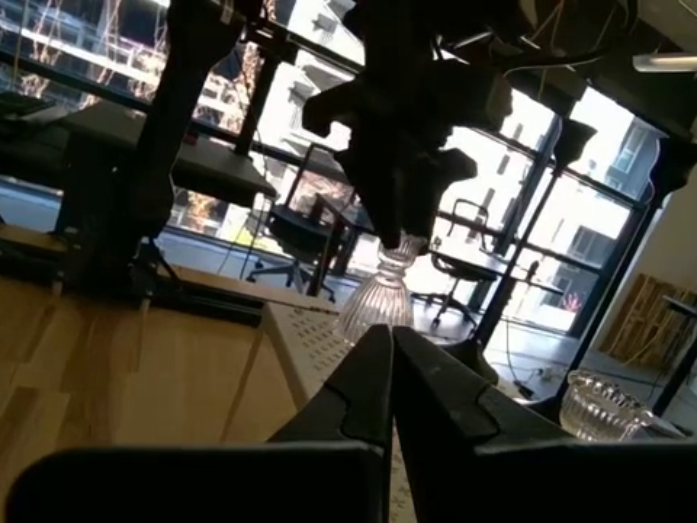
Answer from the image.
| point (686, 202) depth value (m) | 4.55 |
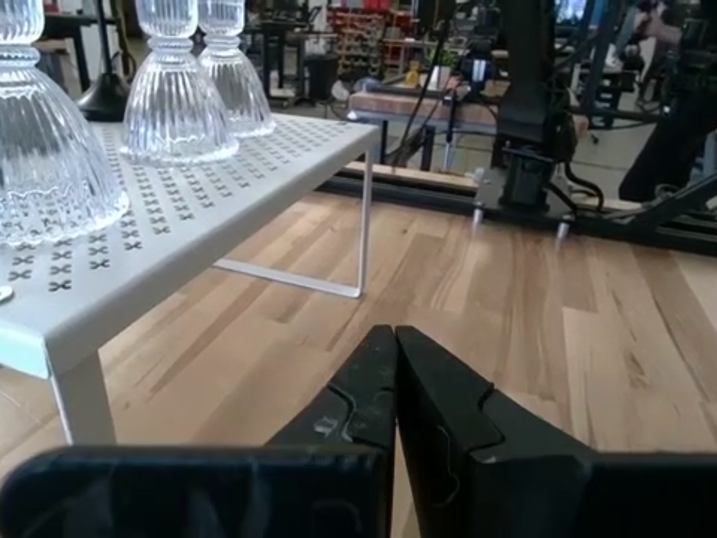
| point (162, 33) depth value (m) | 0.26 |
